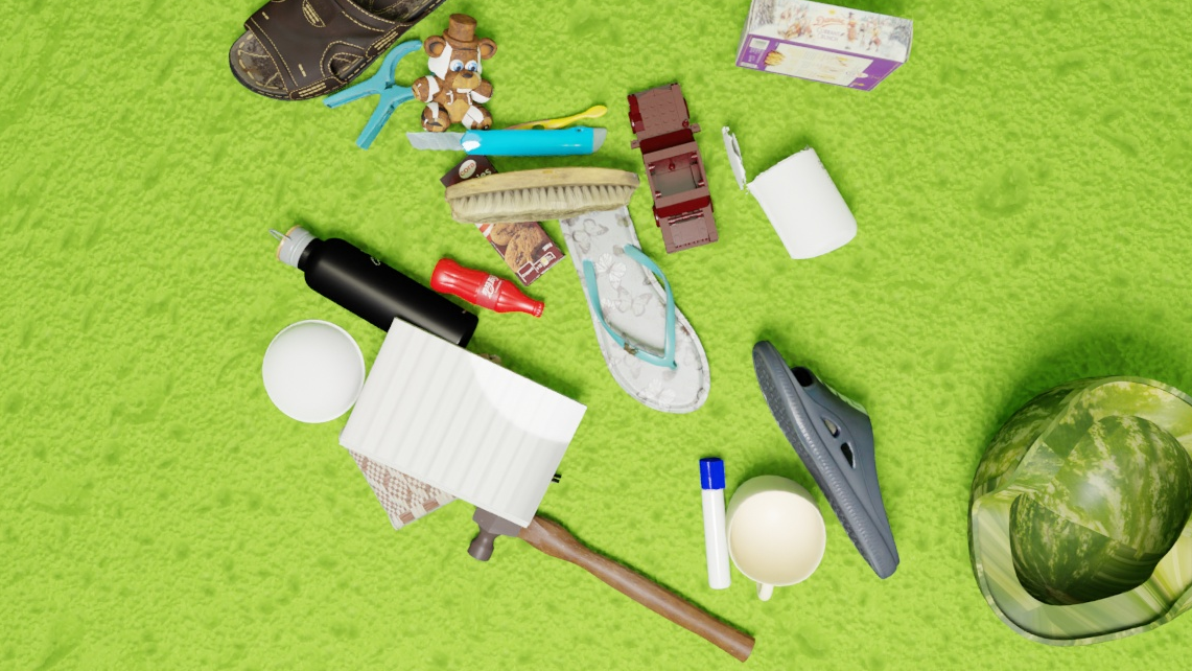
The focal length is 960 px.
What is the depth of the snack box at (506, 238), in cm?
99.8
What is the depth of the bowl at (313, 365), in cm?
100.4
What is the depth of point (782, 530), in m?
0.917
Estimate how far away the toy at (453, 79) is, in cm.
97.0
